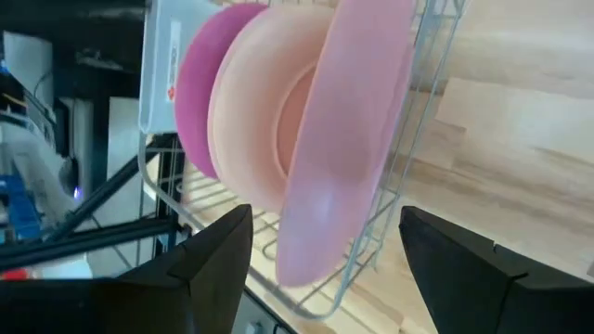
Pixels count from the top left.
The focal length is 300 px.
Distance of pixel 118,99 relative to pixel 329,160 (meters)? 0.923 m
How far away does pixel 416,125 sit from the point where this was shot (meters)? 0.321 m
Based on this photo, what's the distance between pixel 74,72 and pixel 416,125 (meters)? 0.834 m
quick q: pixel 74,72 under 0.5 m from the cam? (Y/N) N
Quick one: depth of pixel 118,99 (meters)? 0.848 m
which of pixel 161,265 and pixel 329,160 does the camera see from farther away Pixel 329,160
What's the distance to pixel 442,80 from the camera position (meters)? 0.301 m
Estimate the distance that separates pixel 442,80 and pixel 161,265. Answer in meters. 0.312 m
